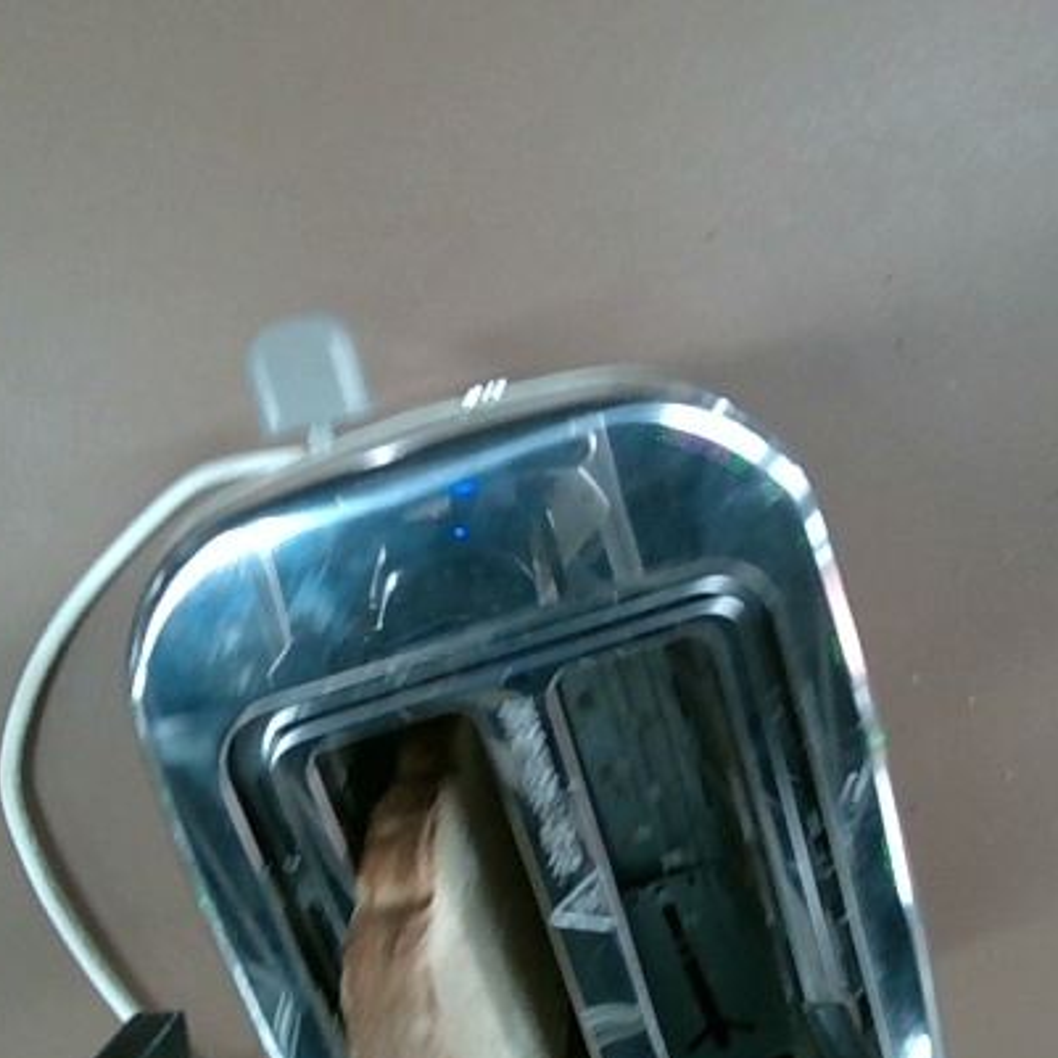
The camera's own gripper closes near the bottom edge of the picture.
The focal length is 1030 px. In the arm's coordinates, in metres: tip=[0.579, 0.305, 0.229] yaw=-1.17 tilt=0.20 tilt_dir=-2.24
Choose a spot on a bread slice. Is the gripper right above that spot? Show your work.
Bread slice: at (457, 1014)
Spot straight below the gripper: (484, 800)
Gap right in the picture ≈ -0.008 m
Gap up in the picture ≈ -0.018 m
Picture right, in the arm's axes = (cos(yaw), sin(yaw)) = (cos(-1.17), sin(-1.17)) = (0.390, -0.921)
Picture up, in the arm's axes = (-sin(yaw), cos(yaw)) = (0.921, 0.390)
Move = gap right · picture right + gap up · picture up = -0.008 · (0.390, -0.921) + (-0.018) · (0.921, 0.390) = (-0.020, 0.000) m
Target = tip + move = (0.579, 0.305) + (-0.020, 0.000) = (0.559, 0.305) m
Distance to move = √((-0.020)² + 0.000²) = 0.02000 m
Lined up (within 0.02 m)? 0.02000 ≥ 0.02, so no
